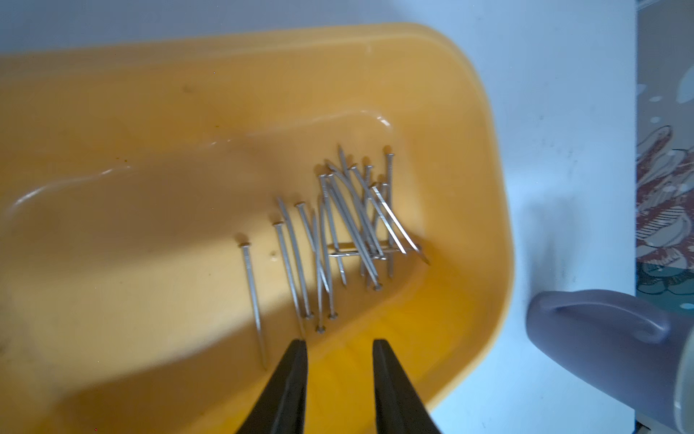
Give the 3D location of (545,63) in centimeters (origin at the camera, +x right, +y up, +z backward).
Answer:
(21.9, 15.1, -26.2)

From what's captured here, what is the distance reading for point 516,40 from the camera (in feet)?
0.79

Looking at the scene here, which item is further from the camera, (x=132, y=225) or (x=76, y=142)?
(x=132, y=225)

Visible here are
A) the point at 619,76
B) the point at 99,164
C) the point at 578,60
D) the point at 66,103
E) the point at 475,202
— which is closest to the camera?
the point at 66,103

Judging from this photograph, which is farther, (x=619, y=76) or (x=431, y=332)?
(x=619, y=76)

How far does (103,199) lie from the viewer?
0.11m

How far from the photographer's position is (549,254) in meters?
0.28

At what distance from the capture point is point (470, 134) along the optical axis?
13.5cm

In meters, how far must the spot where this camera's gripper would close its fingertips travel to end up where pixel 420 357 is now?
0.07

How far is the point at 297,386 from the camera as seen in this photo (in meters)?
0.08

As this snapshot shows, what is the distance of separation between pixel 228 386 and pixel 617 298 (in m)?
0.29

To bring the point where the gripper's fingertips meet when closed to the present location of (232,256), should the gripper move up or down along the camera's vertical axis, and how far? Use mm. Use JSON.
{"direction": "up", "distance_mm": 28}

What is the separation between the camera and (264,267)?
0.14 m

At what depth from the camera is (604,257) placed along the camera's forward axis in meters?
0.34

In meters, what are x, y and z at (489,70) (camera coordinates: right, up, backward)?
(0.135, 0.124, -0.225)

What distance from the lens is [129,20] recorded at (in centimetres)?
11.5

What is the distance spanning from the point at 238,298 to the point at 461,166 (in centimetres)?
14.9

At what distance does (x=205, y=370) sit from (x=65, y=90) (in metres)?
0.13

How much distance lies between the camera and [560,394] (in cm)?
30.9

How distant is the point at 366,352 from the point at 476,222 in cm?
10.2

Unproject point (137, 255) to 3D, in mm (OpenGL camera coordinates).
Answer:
(-100, -20, -118)

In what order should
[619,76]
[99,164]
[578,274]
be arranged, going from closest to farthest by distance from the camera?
[99,164], [578,274], [619,76]

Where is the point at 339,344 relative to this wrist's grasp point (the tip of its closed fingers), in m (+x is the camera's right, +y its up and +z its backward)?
(-0.003, -0.031, -0.066)

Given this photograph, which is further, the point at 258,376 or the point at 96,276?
the point at 258,376

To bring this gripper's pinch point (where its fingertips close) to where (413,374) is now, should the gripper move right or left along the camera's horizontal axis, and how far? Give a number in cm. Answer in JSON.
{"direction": "right", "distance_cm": 3.8}

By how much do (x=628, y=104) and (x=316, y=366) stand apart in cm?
53.7

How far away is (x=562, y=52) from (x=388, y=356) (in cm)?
37.3
